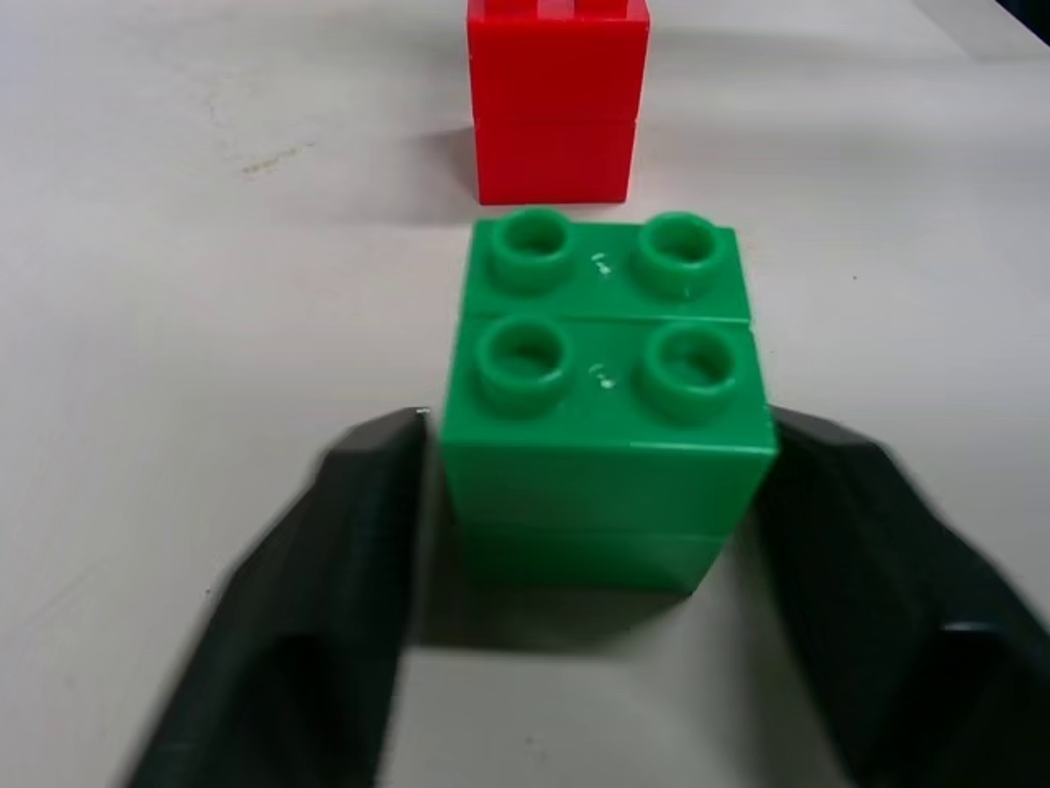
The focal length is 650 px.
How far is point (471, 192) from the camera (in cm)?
13.9
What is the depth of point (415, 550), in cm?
8.9
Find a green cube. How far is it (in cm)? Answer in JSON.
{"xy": [611, 442], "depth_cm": 6.6}
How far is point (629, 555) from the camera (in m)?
0.084
